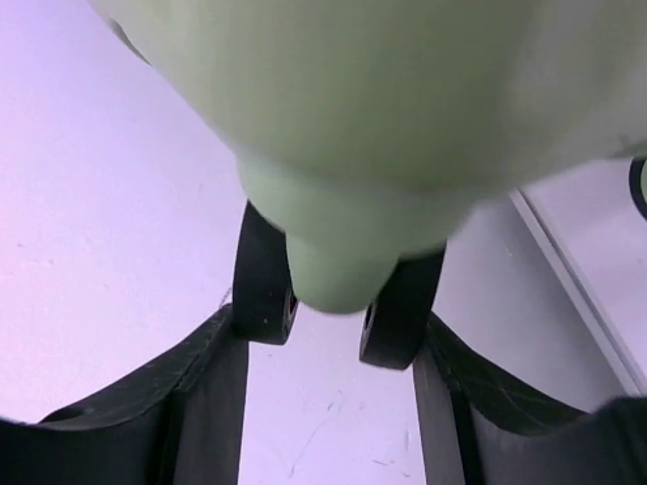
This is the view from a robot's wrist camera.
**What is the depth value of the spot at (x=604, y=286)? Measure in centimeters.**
29.6 cm

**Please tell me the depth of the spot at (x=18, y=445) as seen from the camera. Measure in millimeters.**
45 mm

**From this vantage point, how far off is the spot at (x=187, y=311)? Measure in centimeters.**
32.0 cm

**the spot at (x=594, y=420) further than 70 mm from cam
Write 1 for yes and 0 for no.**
0

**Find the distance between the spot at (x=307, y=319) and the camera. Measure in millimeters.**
343 mm

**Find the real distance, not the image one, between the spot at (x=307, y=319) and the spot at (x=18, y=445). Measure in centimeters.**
30.0 cm

